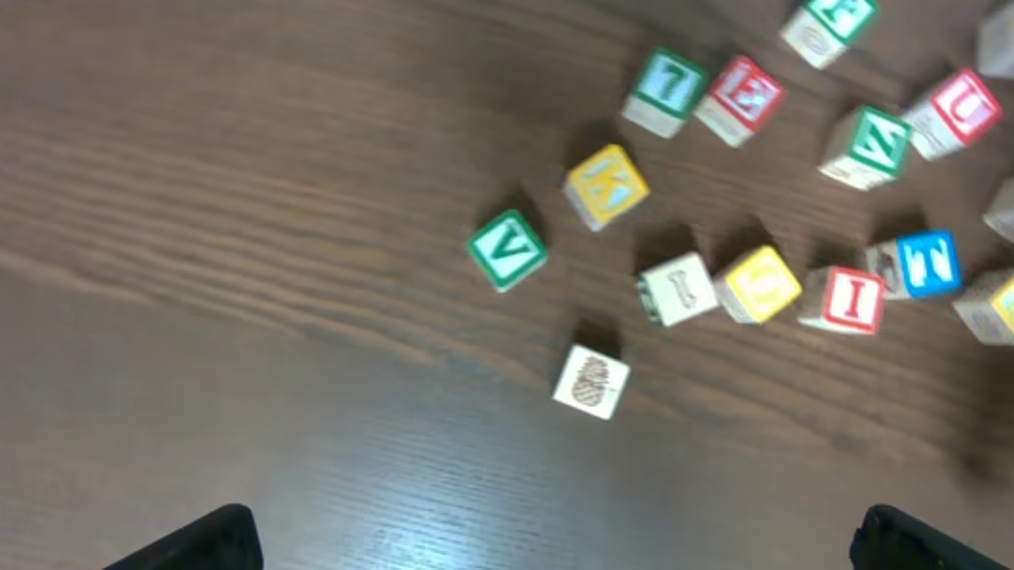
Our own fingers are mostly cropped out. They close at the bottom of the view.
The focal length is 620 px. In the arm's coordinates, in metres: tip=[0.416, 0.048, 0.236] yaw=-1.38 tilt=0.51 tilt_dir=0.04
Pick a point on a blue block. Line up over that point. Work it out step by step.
Blue block: pixel (927, 266)
Spot straight below the gripper: (513, 404)
Gap right in the image ≈ 0.215 m
Gap up in the image ≈ 0.076 m
Image right, in the arm's axes = (cos(yaw), sin(yaw)) = (cos(-1.38), sin(-1.38)) = (0.190, -0.982)
Image up, in the arm's axes = (-sin(yaw), cos(yaw)) = (0.982, 0.190)
Move = gap right · image right + gap up · image up = 0.215 · (0.190, -0.982) + 0.076 · (0.982, 0.190) = (0.115, -0.197) m
Target = tip + move = (0.416, 0.048) + (0.115, -0.197) = (0.531, -0.149) m
Distance to move = √(0.115² + (-0.197)²) = 0.228 m
Lined up before the move (within 0.02 m)? 0.228 ≥ 0.02, so no
